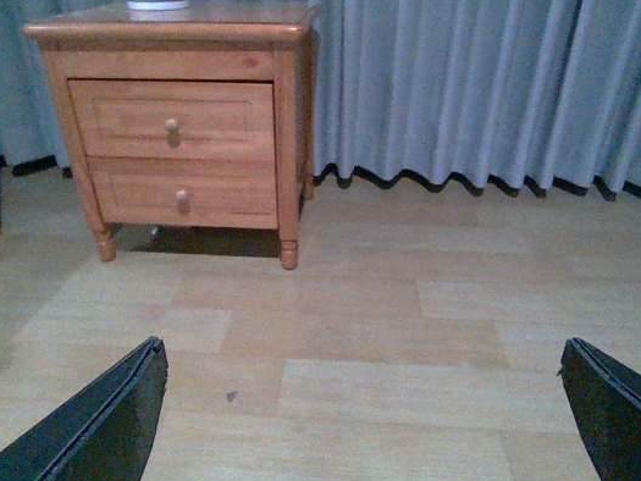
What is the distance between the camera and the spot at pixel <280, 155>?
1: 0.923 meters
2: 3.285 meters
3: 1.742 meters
1
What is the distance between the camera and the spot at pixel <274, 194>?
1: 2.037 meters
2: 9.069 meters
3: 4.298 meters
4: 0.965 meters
4
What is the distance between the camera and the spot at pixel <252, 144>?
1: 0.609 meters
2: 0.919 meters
2
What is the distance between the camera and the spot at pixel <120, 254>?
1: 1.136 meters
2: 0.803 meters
1
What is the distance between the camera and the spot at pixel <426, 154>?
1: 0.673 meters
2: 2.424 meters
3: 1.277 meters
3
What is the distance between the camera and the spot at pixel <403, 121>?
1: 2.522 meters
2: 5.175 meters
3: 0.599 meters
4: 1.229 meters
4
